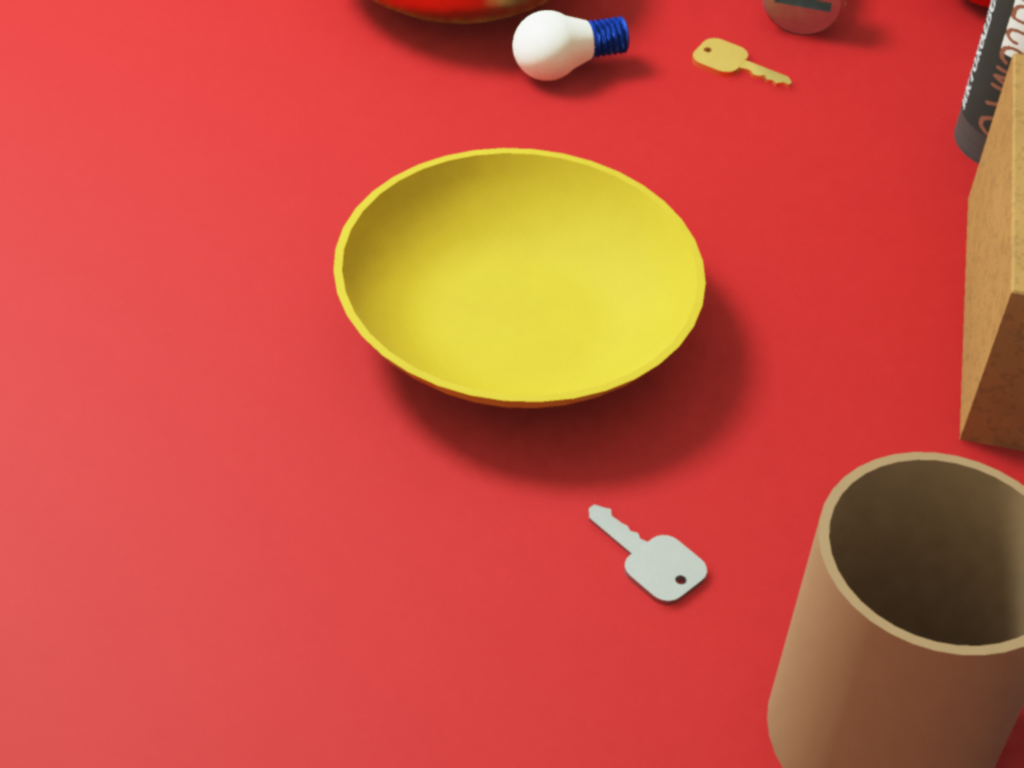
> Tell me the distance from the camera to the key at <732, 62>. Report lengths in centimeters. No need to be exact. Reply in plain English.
Depth: 81 cm.
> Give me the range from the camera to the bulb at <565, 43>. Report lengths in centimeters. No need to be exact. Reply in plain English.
Approximately 77 cm.
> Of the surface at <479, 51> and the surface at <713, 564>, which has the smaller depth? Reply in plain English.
The surface at <713, 564> sits closer.
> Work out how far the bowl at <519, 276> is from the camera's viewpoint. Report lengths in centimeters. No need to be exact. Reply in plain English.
70 cm.
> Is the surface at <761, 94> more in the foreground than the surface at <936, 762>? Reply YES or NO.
NO
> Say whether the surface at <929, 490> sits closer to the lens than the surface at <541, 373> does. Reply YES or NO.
YES
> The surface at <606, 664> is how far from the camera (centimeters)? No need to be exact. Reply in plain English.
Roughly 58 cm.
